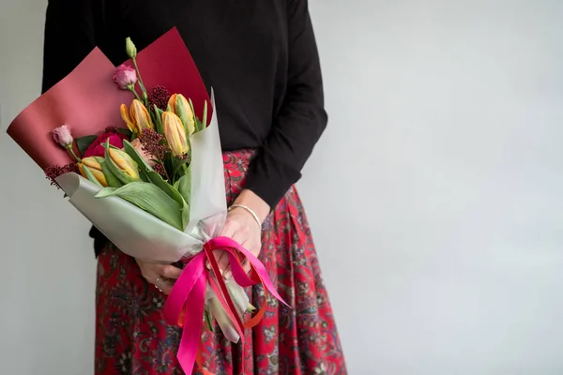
Between the white wrapping paper and the red skirt at column 266, row 342, which is nearer the lens?

white wrapping paper

For the log: distance between the green leaf at column 148, row 202 and the bouquet of flowers at column 148, row 175 (m)?

0.039

Along the viewing direction, how far away is the bouquet of flowers (m)?

0.910

From where this photo was taken, how far away is the surface at column 201, row 149 (m)?

0.911

